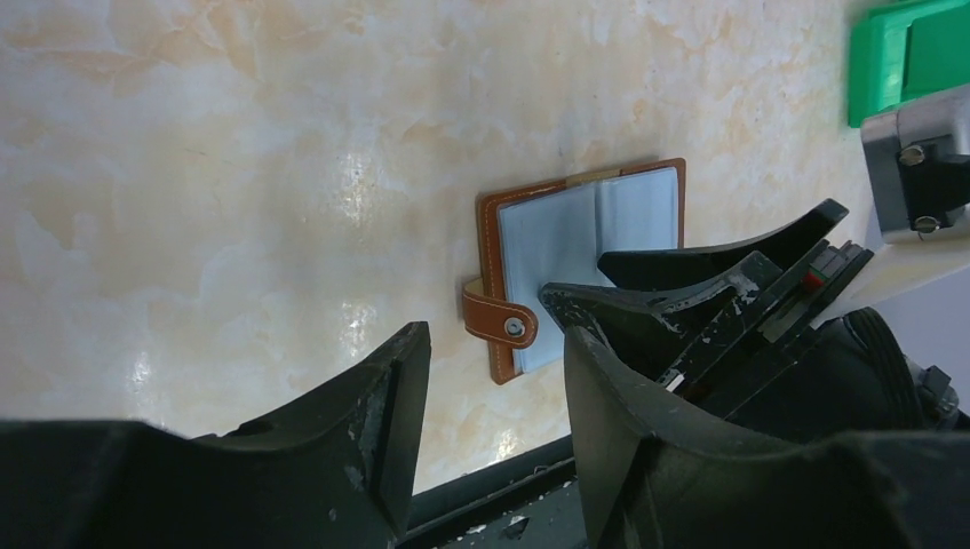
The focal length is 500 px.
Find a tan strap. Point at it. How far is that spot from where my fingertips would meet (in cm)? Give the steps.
Where the fingertips would meet: pixel (493, 339), depth ~ 14.9 cm
Tan strap: pixel (500, 320), depth ~ 23.3 cm
Ahead = object depth - fingertip depth = 23.3 - 14.9 = 8.4 cm
Right of the fingertips ~ 0.3 cm
Down from the fingertips ~ 0.2 cm
Distance = sqrt(ahead**2 + right**2 + down**2) = sqrt(8.4**2 + 0.3**2 + 0.2**2) = 8.4 cm
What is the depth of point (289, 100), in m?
0.179
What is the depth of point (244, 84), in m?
0.169
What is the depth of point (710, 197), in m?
0.377
